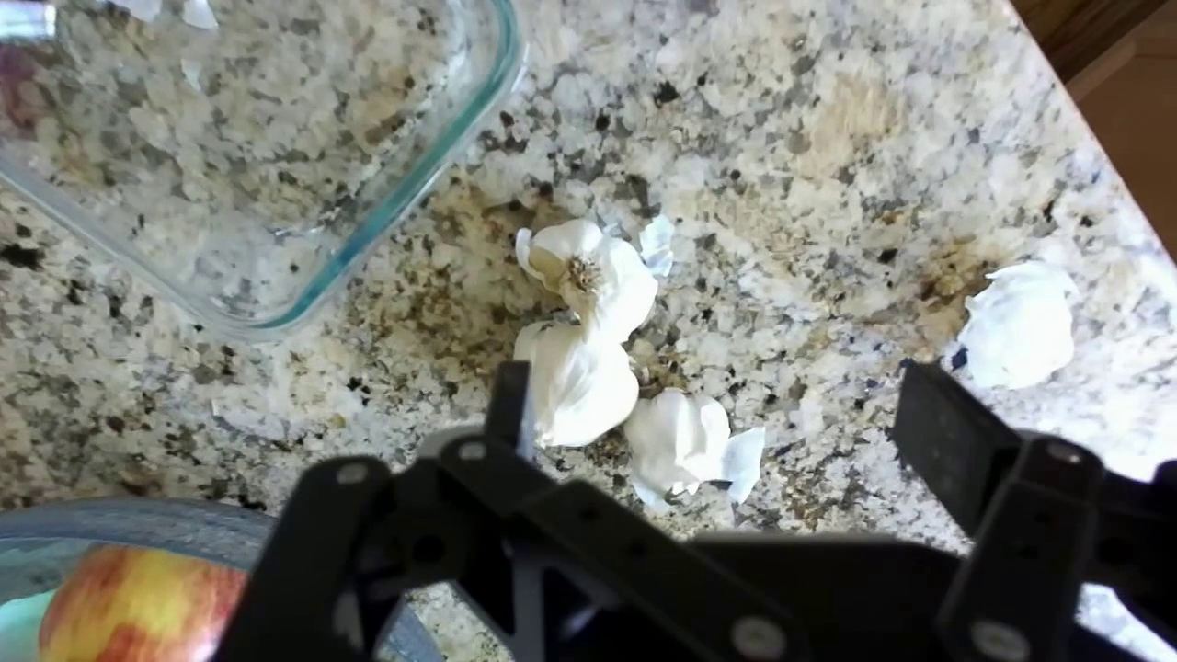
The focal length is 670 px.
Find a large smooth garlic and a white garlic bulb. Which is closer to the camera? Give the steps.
Large smooth garlic: at (1015, 334), depth: about 30.8 cm
White garlic bulb: at (586, 265), depth: about 27.2 cm
Depths: 27.2 < 30.8
Answer: white garlic bulb
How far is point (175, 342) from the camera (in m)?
0.315
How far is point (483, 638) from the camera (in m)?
0.396
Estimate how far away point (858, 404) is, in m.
0.342
